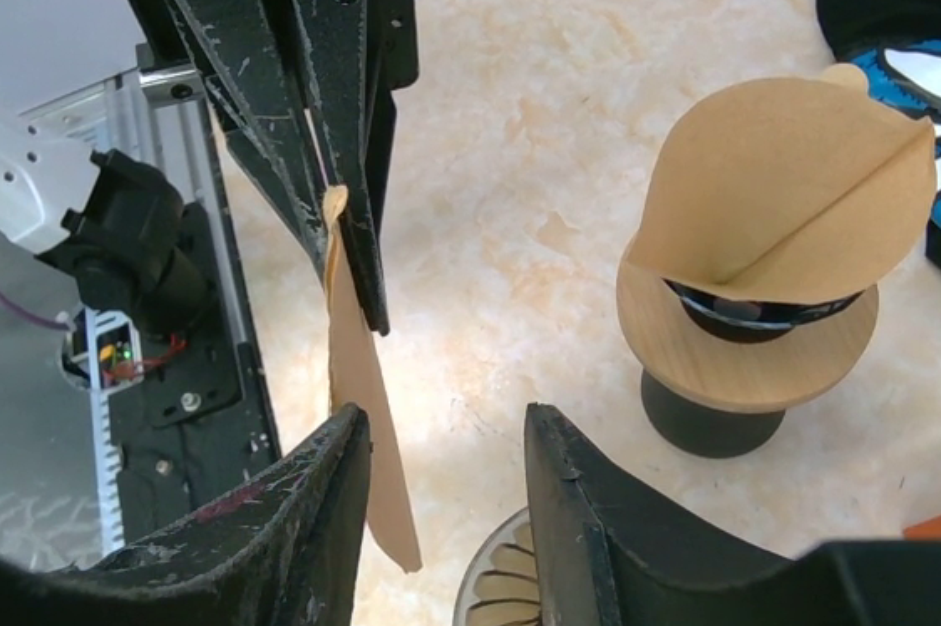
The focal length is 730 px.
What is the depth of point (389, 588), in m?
0.456
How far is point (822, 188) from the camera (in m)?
0.305
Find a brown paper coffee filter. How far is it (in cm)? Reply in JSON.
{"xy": [791, 188], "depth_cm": 30.9}
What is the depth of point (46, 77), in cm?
71.1
